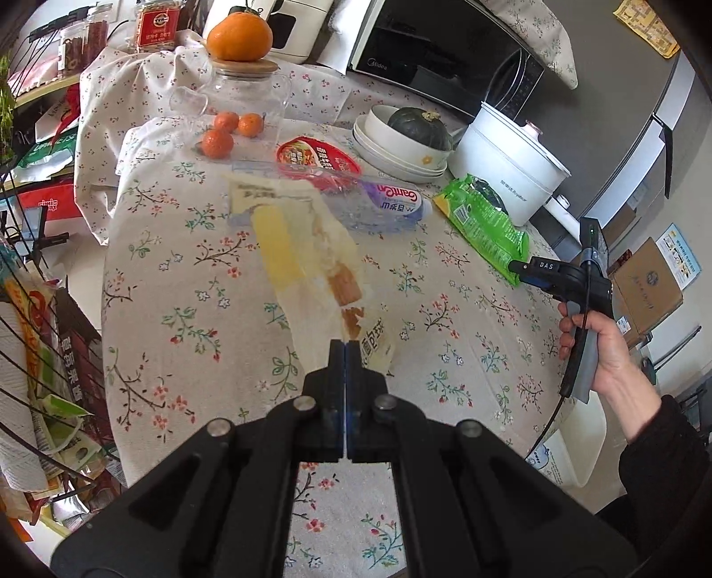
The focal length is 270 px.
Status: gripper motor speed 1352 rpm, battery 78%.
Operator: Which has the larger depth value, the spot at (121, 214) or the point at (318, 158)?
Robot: The point at (318, 158)
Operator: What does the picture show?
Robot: A black gripper points over a table with a floral cloth holding food packages, fruit, bowls and a white pot, while a hand at the right holds a black and grey device.
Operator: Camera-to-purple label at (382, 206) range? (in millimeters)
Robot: 265 mm
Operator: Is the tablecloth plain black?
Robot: No, it's pale with a floral pattern.
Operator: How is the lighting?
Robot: Bright and fairly even.
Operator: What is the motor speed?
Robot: 1352 rpm
